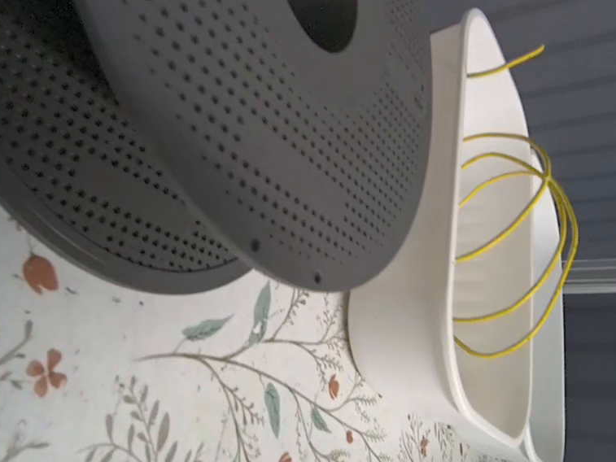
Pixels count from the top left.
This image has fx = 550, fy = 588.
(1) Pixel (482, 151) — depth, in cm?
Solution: 45.1 cm.
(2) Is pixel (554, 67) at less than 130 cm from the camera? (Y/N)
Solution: Y.
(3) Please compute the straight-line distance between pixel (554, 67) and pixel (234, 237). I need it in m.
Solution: 0.509 m.
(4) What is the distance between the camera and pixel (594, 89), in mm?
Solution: 556 mm.
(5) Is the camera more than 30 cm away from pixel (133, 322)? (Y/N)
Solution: N.
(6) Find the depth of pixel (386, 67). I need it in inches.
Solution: 8.4 in.
